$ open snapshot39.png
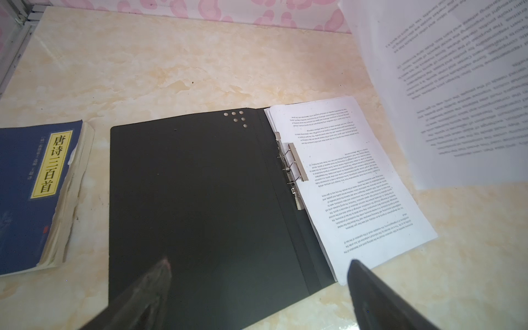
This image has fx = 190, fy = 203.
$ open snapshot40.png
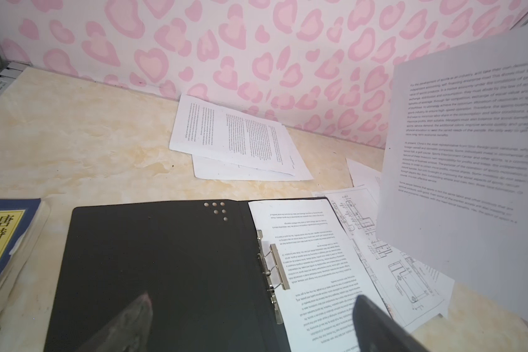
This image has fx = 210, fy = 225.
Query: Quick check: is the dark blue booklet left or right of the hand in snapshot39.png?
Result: Left.
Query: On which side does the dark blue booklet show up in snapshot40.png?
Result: Left.
